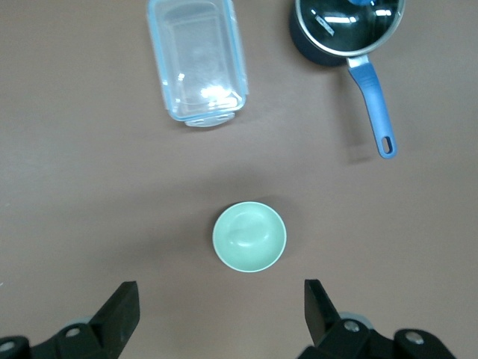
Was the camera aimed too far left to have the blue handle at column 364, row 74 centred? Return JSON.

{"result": "yes"}

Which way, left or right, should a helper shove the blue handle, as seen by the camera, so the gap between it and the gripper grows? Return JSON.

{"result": "right"}

